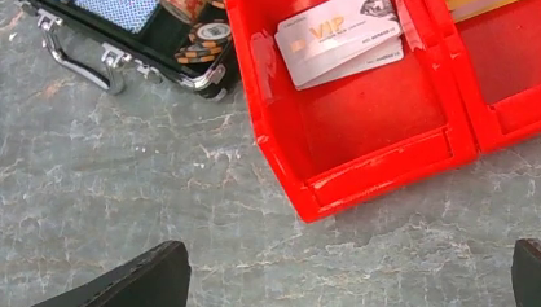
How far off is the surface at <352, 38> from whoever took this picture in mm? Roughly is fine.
Looks like 410mm.
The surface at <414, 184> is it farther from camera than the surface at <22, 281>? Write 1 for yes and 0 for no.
0
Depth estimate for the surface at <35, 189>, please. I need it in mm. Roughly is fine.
It's roughly 515mm from the lens.
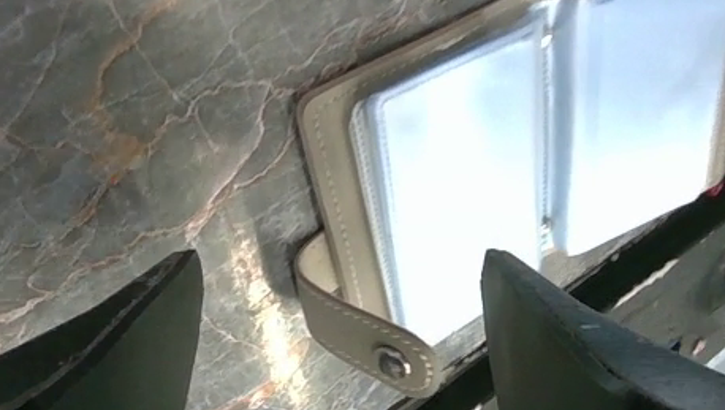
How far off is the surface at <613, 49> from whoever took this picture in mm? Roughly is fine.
Looks like 203mm.
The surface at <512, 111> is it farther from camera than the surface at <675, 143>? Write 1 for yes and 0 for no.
0
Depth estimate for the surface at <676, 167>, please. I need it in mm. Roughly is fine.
It's roughly 245mm from the lens.
